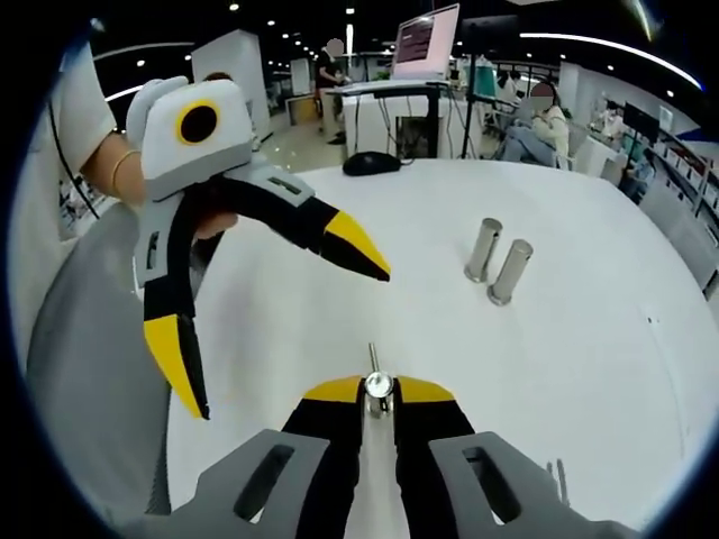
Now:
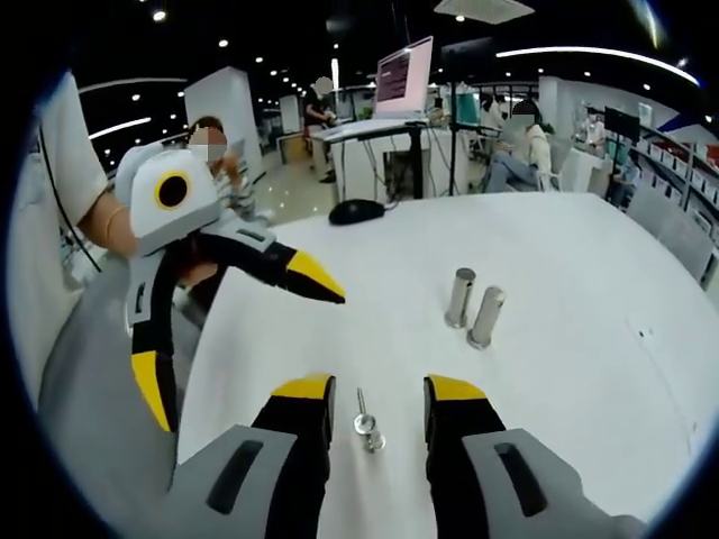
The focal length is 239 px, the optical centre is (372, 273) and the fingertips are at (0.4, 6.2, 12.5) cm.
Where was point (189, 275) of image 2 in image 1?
[206, 226]
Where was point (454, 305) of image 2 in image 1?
[476, 257]
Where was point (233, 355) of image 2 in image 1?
[245, 320]
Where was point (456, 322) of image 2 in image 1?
[477, 276]
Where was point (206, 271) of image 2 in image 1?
[226, 222]
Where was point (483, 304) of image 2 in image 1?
[509, 257]
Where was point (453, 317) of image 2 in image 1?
[474, 270]
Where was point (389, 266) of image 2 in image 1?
[406, 217]
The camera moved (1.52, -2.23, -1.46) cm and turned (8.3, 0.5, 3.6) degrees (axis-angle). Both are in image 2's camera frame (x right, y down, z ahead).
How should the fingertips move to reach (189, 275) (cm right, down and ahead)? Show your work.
Same point in image 1: (206, 226)
Lens distortion: too large to triangulate
Depth by eye ≈ 16.5 cm
Right of the camera ≈ -16.1 cm
Down from the camera ≈ 0.2 cm
From the fingertips = (right, down, depth) - fingertips = (-16.1, 0.2, 16.5) - (0.4, 6.2, 12.5) = (-16.5, -6.0, 4.0) cm
Would closing now pinch that exact spot? no
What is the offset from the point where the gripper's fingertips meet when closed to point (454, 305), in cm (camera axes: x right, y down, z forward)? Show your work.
Same point in image 1: (476, 257)
Lens distortion: too large to triangulate
Depth by eye ≈ 22.5 cm
Right of the camera ≈ 8.1 cm
Down from the camera ≈ 3.2 cm
From the fingertips = (right, down, depth) - fingertips = (8.1, 3.2, 22.5) - (0.4, 6.2, 12.5) = (7.7, -3.0, 10.0) cm
Would closing now pinch that exact spot? no
